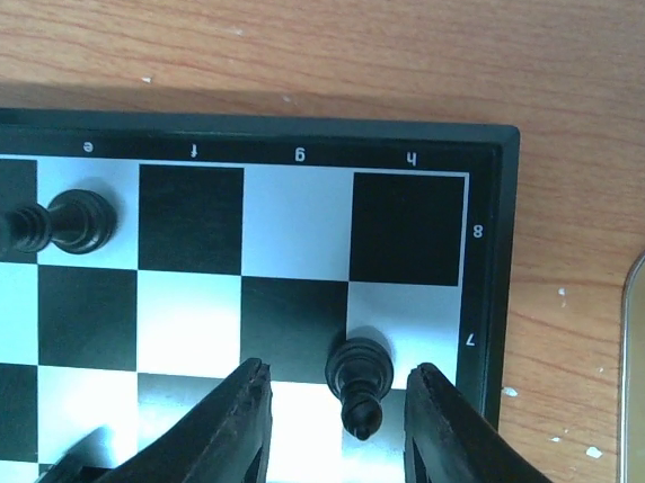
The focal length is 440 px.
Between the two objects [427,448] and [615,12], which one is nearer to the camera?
[427,448]

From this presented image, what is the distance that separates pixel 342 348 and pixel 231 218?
0.049 m

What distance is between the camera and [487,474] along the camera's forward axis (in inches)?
2.09

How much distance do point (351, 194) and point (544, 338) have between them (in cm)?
8.0

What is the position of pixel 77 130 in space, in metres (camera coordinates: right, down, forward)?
(-0.073, -0.033, 0.131)

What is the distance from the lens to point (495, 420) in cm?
13.1

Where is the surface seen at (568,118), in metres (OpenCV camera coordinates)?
(0.078, -0.039, 0.135)

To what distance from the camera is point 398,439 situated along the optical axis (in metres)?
0.133

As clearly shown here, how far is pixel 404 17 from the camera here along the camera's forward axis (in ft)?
0.445

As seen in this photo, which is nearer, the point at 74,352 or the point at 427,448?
the point at 427,448

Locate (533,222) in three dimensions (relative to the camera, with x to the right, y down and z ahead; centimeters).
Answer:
(6.8, -0.6, 13.9)

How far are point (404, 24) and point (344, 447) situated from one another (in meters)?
0.132

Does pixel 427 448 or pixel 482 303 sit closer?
pixel 427 448

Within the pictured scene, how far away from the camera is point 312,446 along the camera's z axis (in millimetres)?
135

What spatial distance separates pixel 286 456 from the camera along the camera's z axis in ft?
0.445

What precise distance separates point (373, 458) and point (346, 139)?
9.6 cm

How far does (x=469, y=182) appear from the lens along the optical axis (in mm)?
123

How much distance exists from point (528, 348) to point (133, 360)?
0.125 meters

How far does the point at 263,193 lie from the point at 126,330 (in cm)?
5.9

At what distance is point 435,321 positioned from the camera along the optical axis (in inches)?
5.05

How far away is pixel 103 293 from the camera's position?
0.135m
